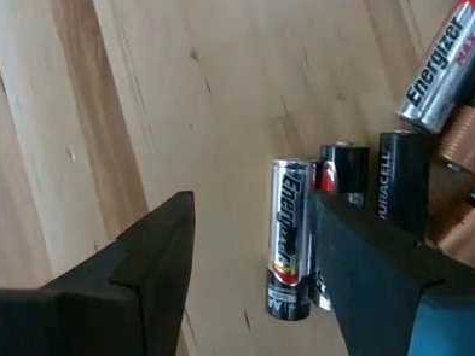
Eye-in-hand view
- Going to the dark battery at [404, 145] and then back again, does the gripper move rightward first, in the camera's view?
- yes
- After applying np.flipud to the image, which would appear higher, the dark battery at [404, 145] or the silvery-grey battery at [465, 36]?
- the dark battery
